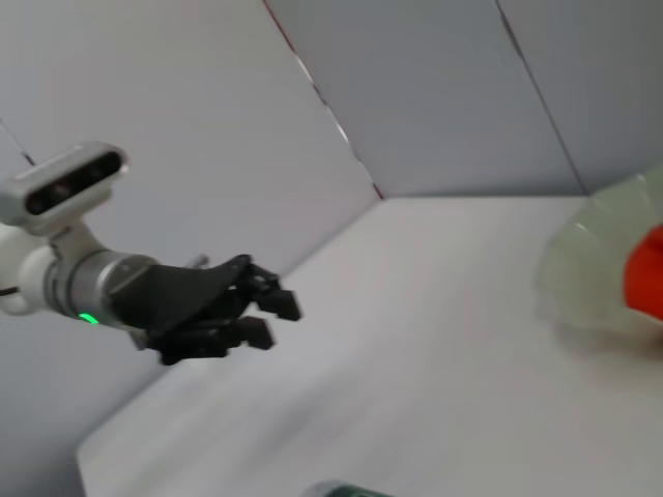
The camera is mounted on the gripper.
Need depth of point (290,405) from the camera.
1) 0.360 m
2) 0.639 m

2) 0.639 m

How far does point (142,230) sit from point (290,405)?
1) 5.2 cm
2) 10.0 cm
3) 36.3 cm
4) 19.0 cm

3) 36.3 cm

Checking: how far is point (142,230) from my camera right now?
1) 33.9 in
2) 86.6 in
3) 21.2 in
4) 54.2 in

1) 33.9 in

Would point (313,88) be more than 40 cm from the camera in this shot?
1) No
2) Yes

2) Yes

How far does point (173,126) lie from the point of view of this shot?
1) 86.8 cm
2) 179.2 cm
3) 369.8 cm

1) 86.8 cm

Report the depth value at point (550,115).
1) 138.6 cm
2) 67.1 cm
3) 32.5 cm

2) 67.1 cm

